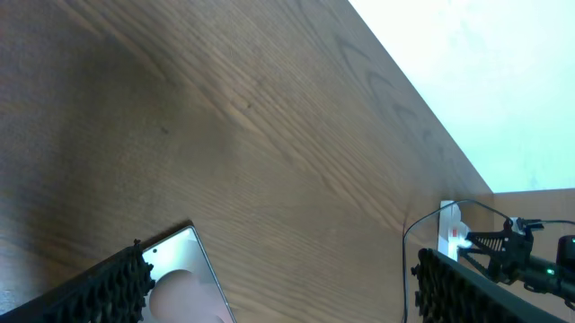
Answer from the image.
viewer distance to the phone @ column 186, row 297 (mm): 264
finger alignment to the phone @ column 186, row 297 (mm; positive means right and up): -94, -155
